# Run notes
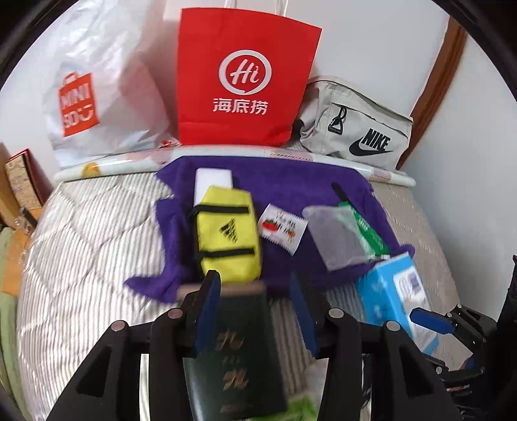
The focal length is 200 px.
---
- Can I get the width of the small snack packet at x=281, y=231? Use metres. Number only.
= 0.064
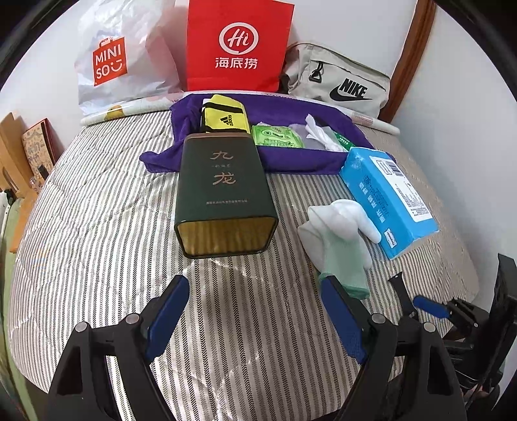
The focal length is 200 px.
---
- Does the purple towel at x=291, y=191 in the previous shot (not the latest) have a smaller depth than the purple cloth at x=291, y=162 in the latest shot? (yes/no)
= No
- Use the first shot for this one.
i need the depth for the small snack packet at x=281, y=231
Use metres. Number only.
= 0.263
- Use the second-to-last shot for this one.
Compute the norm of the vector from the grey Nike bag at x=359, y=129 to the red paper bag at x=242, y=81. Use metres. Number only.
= 0.257
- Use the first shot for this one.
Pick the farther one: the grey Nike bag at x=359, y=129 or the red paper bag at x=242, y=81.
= grey Nike bag
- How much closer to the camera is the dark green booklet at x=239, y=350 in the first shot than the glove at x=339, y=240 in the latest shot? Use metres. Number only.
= 0.057
